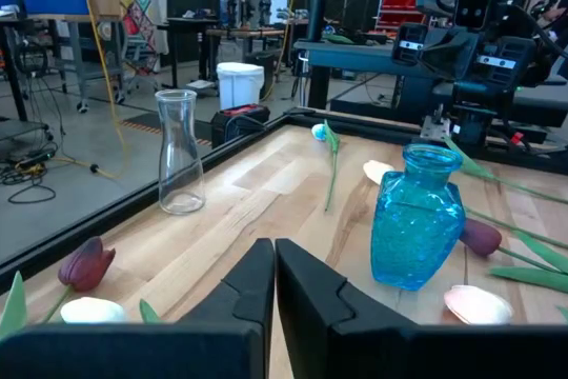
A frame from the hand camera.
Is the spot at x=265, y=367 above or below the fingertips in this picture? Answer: Below.
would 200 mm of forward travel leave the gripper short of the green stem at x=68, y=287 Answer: Nope.
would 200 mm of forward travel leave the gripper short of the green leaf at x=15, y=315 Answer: Nope.
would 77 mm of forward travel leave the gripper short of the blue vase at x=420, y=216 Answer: Yep.
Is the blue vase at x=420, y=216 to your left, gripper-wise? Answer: Nope.
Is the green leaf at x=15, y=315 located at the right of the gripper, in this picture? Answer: Nope.
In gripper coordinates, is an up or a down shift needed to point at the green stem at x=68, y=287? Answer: Down.
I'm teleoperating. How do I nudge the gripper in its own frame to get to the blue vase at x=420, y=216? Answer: Right: 136 mm, down: 59 mm, forward: 162 mm.
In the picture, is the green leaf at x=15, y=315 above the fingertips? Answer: Nope.
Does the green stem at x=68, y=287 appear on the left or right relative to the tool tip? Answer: left
